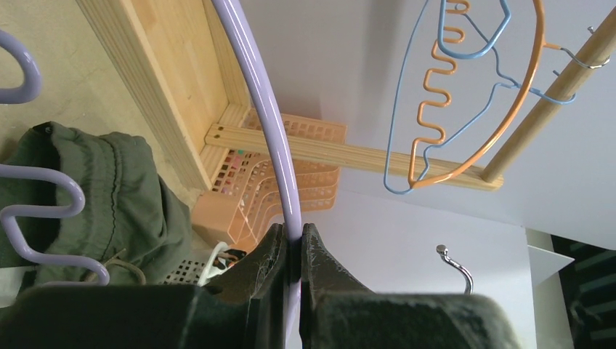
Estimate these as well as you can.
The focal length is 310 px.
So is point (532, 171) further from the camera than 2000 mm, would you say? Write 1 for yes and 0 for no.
0
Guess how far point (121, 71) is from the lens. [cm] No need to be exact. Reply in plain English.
The range from the camera to point (121, 71) is 38 cm.
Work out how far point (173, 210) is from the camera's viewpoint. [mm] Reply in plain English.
The estimated depth of point (173, 210) from the camera is 340 mm.
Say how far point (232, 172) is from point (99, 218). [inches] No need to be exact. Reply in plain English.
The distance of point (232, 172) from point (99, 218) is about 17 in.
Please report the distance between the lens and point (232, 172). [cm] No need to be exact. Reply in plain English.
Relative to the camera, point (232, 172) sits at a depth of 71 cm.
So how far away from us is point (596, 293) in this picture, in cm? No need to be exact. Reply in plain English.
Point (596, 293) has a depth from the camera of 179 cm.
